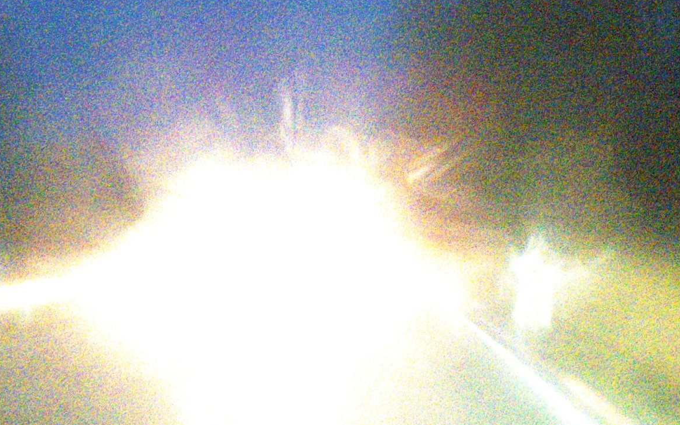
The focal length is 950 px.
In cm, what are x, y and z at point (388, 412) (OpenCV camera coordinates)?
(43, 168, 826)

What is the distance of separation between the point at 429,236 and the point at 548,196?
45.7 ft

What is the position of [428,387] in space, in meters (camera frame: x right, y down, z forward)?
(0.93, 1.75, 9.85)

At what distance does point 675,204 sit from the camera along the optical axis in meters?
21.0

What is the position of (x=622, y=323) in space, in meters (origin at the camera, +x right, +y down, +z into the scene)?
(4.40, 1.65, 14.42)

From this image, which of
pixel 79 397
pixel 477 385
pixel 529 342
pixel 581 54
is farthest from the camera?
pixel 581 54

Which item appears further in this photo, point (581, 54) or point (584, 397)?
point (581, 54)

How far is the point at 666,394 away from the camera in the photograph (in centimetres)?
835

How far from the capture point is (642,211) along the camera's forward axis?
21665mm

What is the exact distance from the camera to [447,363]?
1160cm

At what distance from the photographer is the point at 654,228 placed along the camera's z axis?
21.9 metres

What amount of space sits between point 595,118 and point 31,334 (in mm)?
17277

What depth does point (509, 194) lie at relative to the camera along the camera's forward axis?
4504 cm

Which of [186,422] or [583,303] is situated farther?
[583,303]

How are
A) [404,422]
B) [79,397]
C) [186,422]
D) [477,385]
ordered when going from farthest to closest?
[477,385] > [79,397] > [186,422] > [404,422]

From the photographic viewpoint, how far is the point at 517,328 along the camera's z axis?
48.6 feet

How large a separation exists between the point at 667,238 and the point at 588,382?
11.9 meters

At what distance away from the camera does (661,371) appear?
10.5 meters

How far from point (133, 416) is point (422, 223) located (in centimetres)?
1546

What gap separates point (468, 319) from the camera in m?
18.7

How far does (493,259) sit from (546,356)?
25089mm

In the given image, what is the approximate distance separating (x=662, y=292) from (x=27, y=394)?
9.76 metres
